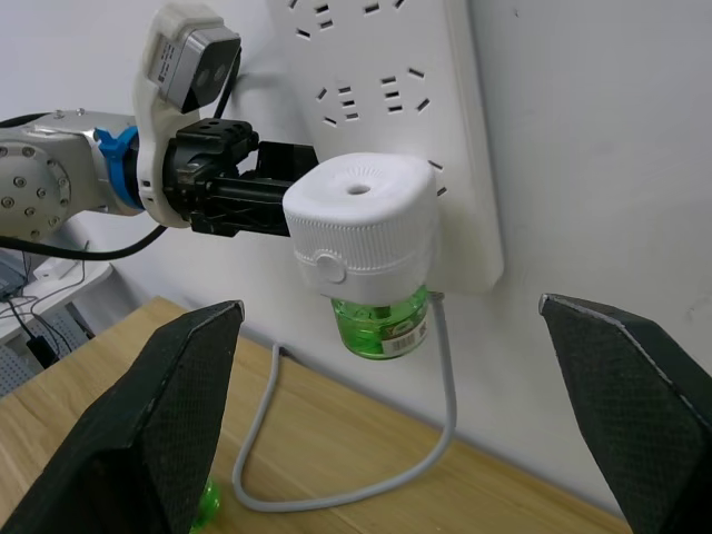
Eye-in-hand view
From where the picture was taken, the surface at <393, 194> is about 15.8 cm away.
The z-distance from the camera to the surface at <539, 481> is 31.5 cm.
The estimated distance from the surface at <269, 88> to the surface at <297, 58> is 10.1 cm.
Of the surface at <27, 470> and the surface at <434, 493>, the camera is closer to the surface at <434, 493>.
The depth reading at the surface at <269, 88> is 28.4 cm.
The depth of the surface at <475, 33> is 17.8 cm.
